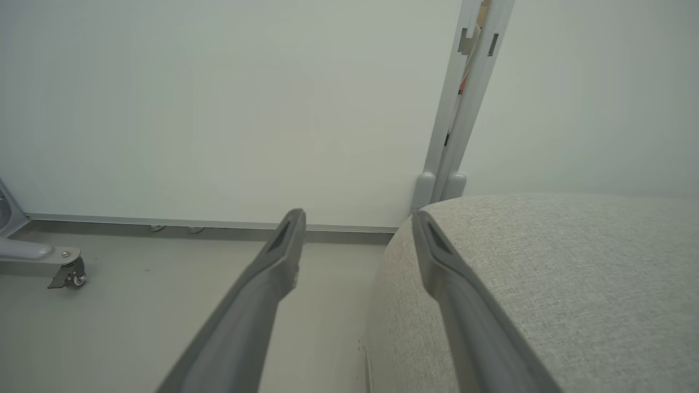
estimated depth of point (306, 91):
48cm
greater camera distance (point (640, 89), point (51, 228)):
Point (51, 228)
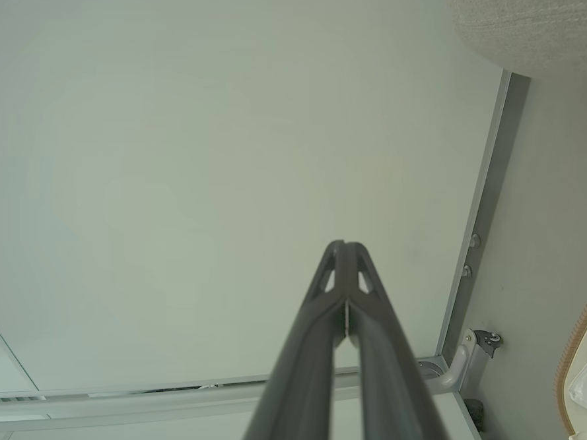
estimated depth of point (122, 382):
98cm
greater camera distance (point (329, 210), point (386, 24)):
Point (329, 210)
